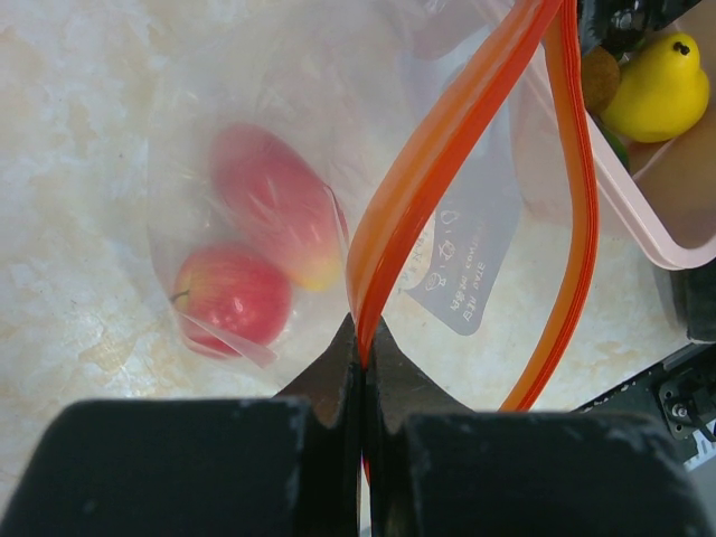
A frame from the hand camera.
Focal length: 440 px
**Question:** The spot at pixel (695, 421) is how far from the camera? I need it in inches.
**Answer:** approximately 17.5 inches

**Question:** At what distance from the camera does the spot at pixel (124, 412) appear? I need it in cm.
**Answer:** approximately 3.4 centimeters

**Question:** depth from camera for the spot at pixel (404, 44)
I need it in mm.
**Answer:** approximately 346 millimeters

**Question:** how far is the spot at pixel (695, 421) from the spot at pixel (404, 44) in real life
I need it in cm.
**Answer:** approximately 46.6 centimeters

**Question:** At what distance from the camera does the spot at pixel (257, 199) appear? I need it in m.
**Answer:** approximately 0.321 meters

